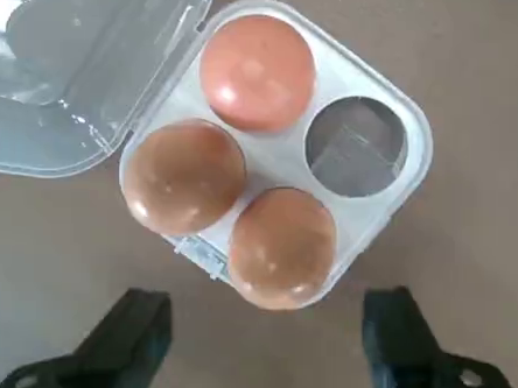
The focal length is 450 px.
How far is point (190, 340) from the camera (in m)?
0.231
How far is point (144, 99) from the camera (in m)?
0.176
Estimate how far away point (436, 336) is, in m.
0.226
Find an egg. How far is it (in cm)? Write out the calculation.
Location: (257, 69)
Endpoints: (257, 15), (257, 131)
Size in the image = 131 - 15 = 116 px
Real size ≈ 4.0 cm
Depth = focal length * real size / size in the image = 450 * 4.0 / 116 = 15.5 cm
